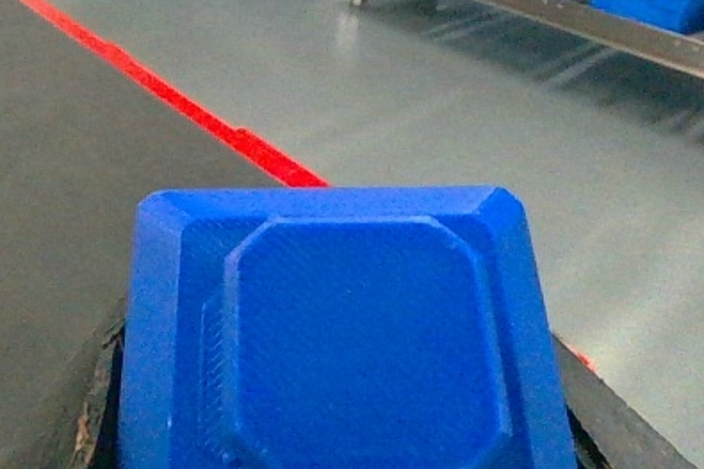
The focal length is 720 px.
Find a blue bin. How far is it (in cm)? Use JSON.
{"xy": [339, 359], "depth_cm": 6.5}
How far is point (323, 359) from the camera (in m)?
0.07
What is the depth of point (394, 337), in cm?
6.6
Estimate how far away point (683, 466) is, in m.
0.07
